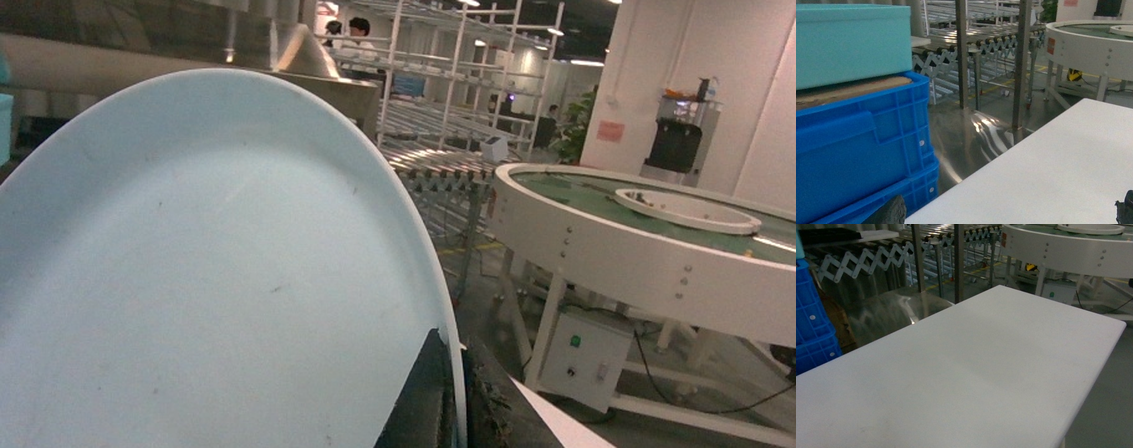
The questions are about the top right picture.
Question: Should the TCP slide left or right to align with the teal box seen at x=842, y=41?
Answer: Left, that's it.

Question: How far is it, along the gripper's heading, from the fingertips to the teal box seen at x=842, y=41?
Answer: Estimated 32.4 centimeters.

